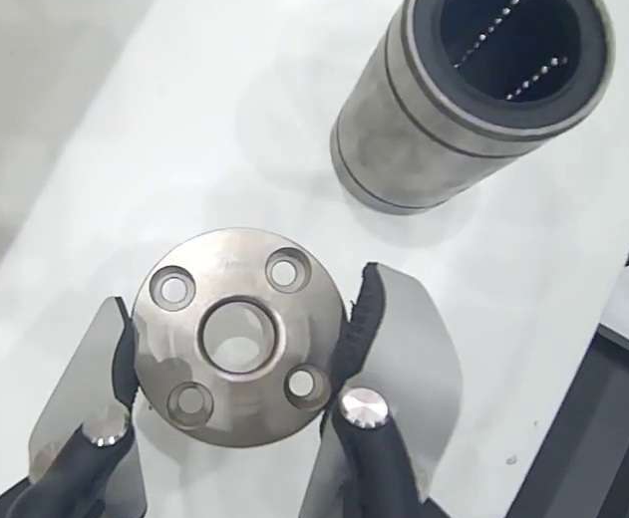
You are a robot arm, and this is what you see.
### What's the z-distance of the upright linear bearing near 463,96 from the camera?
11.8 centimetres

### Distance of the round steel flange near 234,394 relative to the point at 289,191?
9.2 centimetres

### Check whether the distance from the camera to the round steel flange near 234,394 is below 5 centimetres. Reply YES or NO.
NO

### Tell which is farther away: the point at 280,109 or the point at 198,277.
The point at 280,109

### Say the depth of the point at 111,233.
16.5 centimetres

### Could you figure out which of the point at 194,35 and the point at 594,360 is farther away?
The point at 594,360

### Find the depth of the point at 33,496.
6.6 centimetres

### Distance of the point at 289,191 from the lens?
17.9 centimetres

